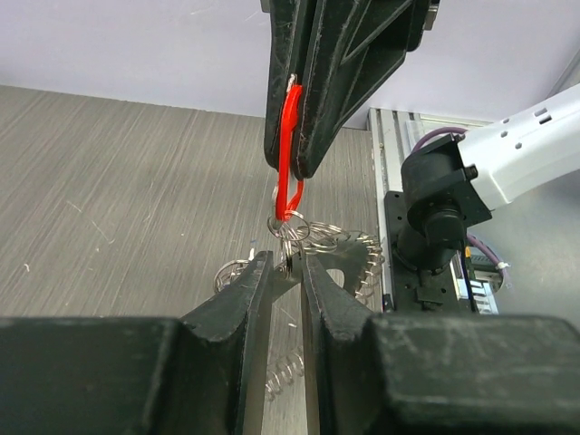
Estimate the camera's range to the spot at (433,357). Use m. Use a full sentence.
From the viewpoint of this photo, the spot at (433,357) is 0.032m away.
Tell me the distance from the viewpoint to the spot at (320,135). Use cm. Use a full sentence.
Along the camera's viewing axis, the spot at (320,135) is 11.9cm out.
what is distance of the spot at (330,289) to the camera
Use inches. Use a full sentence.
The z-distance from the camera to the spot at (330,289) is 3.9in.
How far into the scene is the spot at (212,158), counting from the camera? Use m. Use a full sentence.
The distance from the camera to the spot at (212,158) is 0.522m.
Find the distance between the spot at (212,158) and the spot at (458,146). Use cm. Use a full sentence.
Going straight from the spot at (212,158) to the spot at (458,146) covers 33.4cm.
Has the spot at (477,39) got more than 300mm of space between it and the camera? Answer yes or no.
yes
